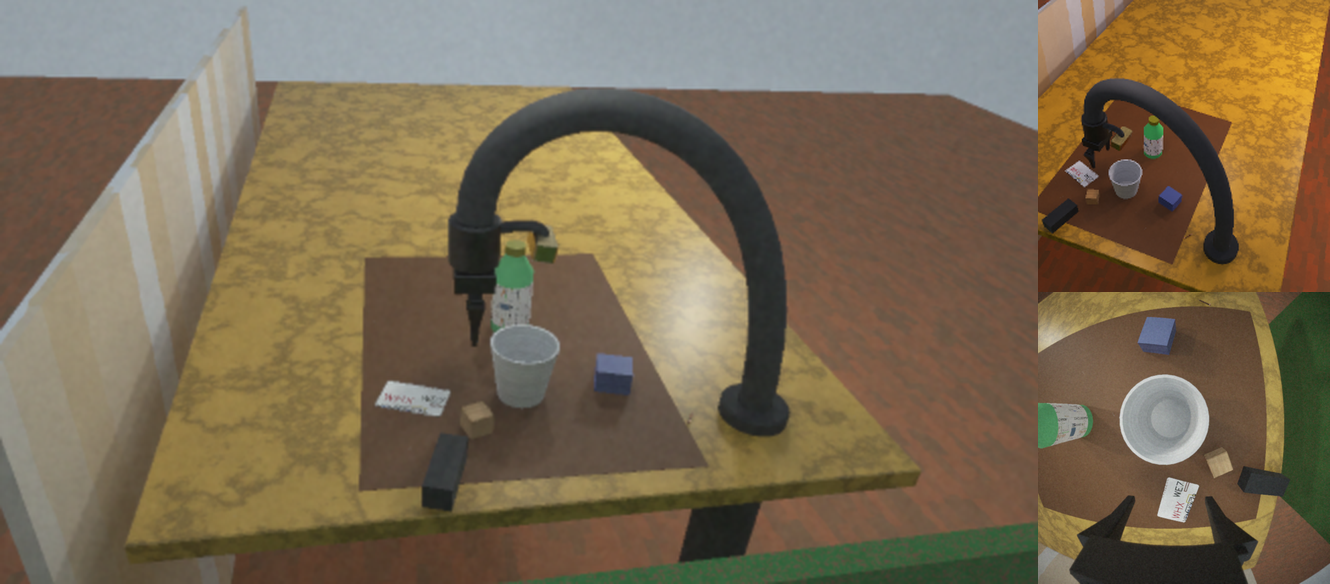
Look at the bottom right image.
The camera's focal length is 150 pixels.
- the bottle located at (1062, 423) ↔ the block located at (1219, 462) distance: 218 millimetres
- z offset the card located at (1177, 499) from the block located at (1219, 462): 41 millimetres
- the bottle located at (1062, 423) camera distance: 143 millimetres
